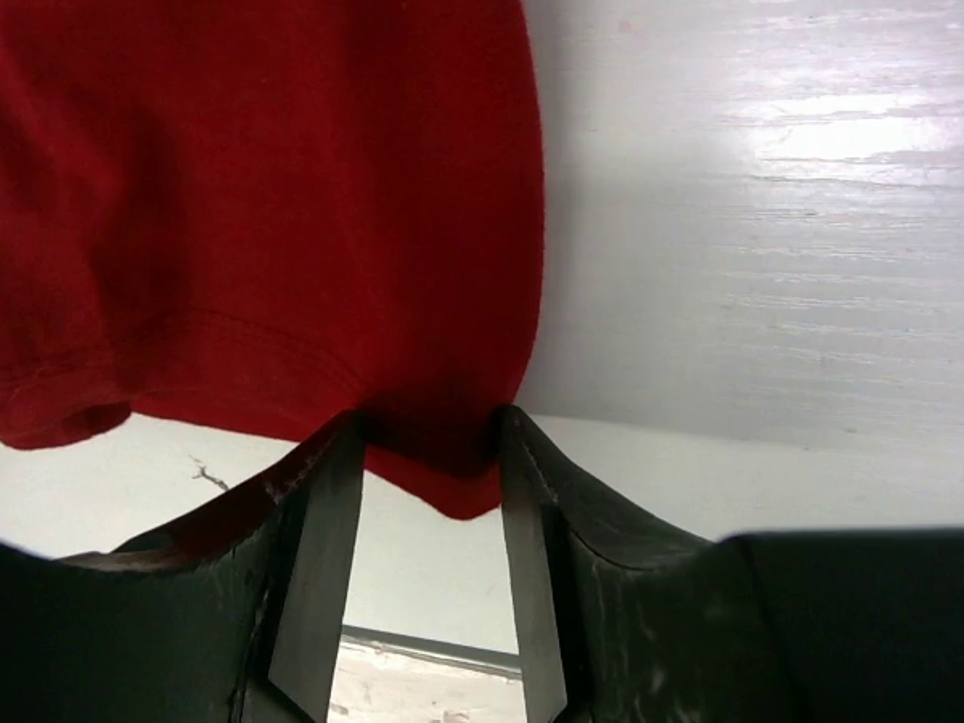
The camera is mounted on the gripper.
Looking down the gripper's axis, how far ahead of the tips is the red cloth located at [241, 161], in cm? About 3.0 centimetres.
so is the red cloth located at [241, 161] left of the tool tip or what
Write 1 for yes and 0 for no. 1
